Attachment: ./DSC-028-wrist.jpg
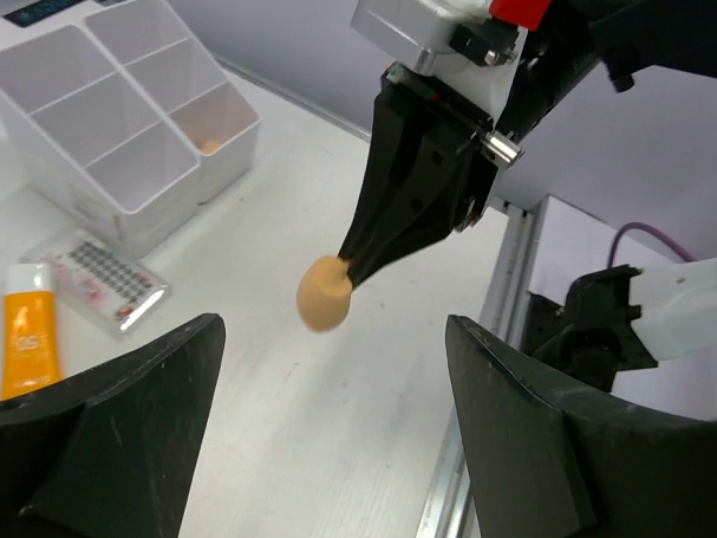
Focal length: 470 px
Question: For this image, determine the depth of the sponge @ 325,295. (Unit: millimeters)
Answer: 270 mm

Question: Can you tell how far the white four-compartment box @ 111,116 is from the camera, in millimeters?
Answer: 435 mm

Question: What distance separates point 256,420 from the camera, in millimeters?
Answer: 393 mm

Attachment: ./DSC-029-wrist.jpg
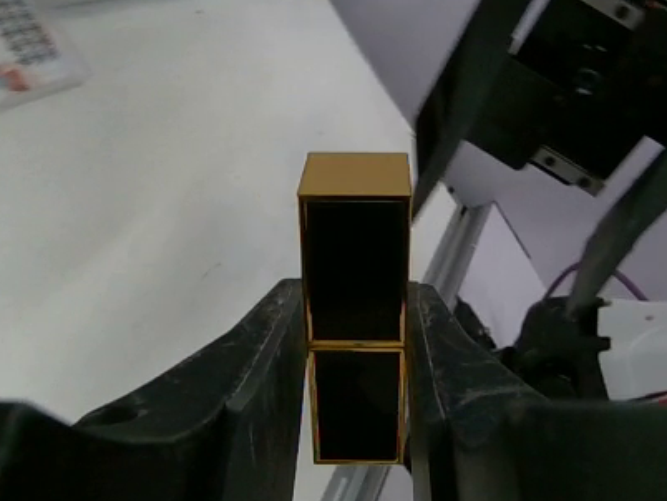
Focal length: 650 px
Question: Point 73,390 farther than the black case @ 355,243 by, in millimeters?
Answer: 193 mm

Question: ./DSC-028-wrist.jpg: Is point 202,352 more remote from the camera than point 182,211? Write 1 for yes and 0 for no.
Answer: 0

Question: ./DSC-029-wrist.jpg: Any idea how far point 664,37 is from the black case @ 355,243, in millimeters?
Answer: 200 mm

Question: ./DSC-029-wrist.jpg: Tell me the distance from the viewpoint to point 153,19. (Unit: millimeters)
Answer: 452 mm

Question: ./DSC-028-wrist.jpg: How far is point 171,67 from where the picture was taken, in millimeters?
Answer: 473 mm

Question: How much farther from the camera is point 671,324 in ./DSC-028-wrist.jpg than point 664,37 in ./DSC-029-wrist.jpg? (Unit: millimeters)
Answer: 98 mm

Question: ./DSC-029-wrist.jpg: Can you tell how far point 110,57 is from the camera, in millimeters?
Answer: 413 mm

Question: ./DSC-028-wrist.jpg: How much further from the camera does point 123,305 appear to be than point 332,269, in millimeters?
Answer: 136 mm

